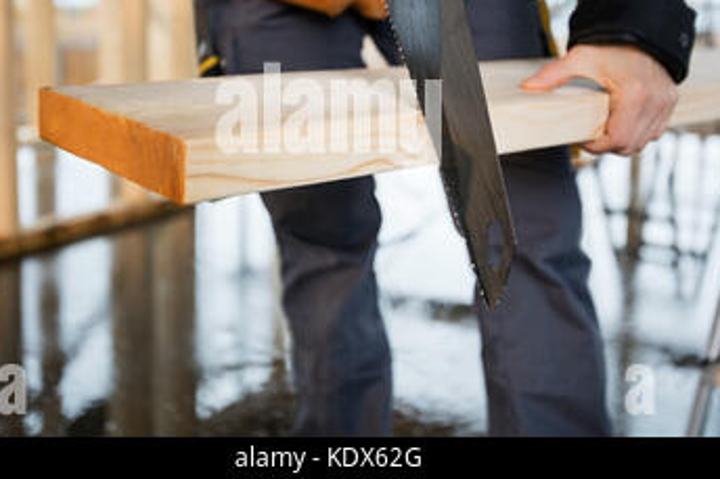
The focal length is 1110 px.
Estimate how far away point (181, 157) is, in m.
0.799
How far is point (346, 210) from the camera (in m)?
1.460
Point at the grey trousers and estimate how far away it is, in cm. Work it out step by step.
Position in the image: (348, 229)
Endpoints: (348, 15), (499, 434)
Apparent size = sqrt((499 - 348)**2 + (434 - 15)**2) = 445 px
Real size ~ 57.2 cm
Distance = focal length * real size / apparent size = 1110 * 57.2 / 445 = 142.7 cm
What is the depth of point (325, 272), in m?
1.504
